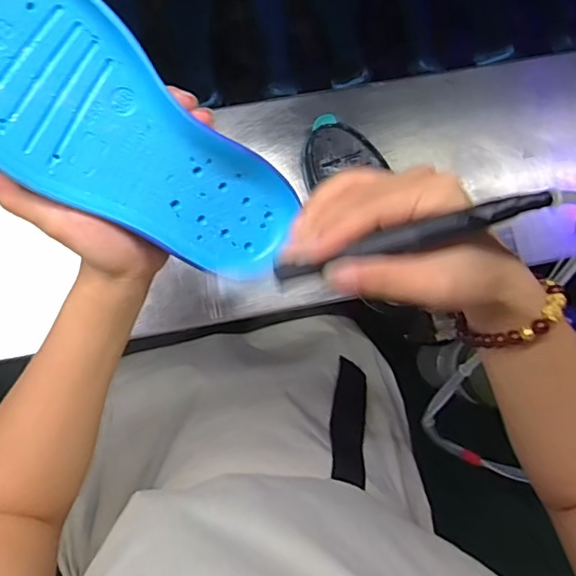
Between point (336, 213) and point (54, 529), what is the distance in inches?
10.63

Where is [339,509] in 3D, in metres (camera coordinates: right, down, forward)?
(0.024, 0.122, 0.329)

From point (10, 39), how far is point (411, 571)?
31.4 cm

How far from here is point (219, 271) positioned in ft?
1.067

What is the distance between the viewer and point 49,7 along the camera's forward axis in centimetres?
20.5

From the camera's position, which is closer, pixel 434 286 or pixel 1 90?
pixel 1 90

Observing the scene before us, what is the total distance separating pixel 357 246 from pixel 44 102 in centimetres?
17.0

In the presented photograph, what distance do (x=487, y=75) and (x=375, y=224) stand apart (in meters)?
0.482

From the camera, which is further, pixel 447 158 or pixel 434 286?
pixel 447 158

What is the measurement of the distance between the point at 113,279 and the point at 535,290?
0.770 feet

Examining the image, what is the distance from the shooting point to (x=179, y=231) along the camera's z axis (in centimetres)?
29.6

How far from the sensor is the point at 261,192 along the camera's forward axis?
32.1 centimetres

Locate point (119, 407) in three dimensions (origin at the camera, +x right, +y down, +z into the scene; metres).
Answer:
(-0.164, 0.112, 0.496)

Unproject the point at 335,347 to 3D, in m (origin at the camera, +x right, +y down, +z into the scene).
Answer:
(0.044, 0.057, 0.584)

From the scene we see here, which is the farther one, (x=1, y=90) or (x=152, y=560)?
(x=152, y=560)

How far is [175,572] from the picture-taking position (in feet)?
0.784

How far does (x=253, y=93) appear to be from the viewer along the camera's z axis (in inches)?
26.48

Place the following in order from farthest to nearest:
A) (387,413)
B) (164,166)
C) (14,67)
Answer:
(387,413) > (164,166) > (14,67)

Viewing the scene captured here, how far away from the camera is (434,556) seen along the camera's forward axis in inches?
12.13

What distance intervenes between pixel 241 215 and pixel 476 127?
0.439 meters

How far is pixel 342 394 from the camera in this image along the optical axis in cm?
53.7

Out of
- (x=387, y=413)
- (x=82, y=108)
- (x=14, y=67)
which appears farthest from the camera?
(x=387, y=413)

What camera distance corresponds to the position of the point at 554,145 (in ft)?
2.179
